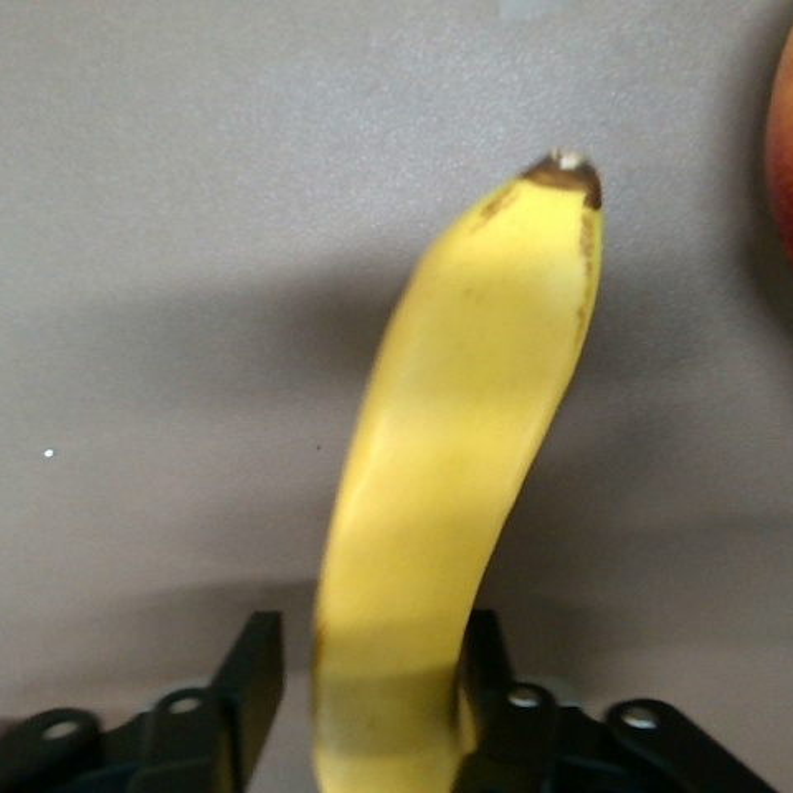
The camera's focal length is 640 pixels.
Is the banana at (451, 479) on the left or right of the gripper as seen in the photo?
=> Right.
What depth does the camera see the banana at (451, 479) at?
=> 12.3 centimeters.
